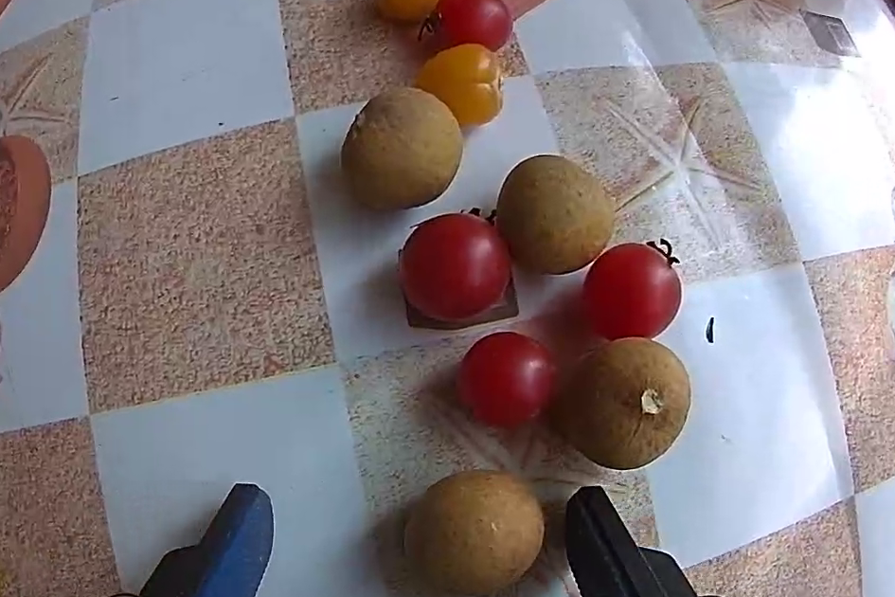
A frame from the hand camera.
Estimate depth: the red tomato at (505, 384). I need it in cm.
11.3

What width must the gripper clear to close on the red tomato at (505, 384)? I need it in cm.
1.9

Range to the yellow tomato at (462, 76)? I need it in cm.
12.4

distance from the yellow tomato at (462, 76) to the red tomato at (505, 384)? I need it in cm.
7.0

